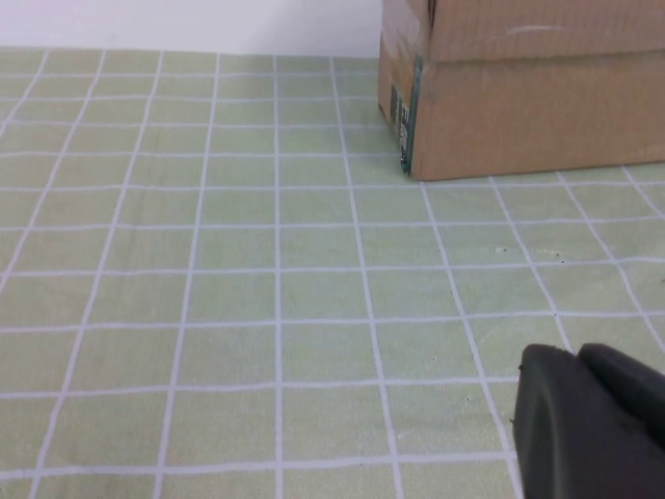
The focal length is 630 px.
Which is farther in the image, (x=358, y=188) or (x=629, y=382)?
(x=358, y=188)

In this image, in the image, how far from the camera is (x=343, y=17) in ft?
1.773

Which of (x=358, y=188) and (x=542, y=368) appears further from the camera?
(x=358, y=188)

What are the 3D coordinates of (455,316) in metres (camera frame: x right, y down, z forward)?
(0.067, 0.028, 0.332)

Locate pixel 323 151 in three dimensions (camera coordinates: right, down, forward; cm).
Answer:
(-0.4, -8.0, 45.0)

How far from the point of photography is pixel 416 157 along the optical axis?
1.347 ft

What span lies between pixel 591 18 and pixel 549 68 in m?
0.034

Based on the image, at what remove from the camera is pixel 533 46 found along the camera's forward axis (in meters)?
0.366

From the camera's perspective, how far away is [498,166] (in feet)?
1.385

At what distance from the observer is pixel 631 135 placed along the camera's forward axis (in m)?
0.423

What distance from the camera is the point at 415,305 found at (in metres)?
0.337

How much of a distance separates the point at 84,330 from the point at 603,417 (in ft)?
0.931

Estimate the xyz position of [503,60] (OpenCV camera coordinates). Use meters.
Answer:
(0.102, -0.118, 0.370)

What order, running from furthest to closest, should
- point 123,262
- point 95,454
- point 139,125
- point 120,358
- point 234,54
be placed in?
point 234,54
point 139,125
point 123,262
point 120,358
point 95,454

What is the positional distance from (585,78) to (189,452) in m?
0.312

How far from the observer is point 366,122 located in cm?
48.3

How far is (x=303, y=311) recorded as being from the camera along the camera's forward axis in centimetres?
33.1

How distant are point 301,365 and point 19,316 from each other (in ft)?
0.484

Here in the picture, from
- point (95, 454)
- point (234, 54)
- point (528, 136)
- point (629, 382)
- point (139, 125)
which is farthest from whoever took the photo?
point (234, 54)

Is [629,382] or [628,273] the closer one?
[629,382]

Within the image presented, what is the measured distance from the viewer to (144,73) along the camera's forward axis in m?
0.533

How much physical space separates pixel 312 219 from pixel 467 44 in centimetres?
13.5

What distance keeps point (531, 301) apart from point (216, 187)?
0.685 ft
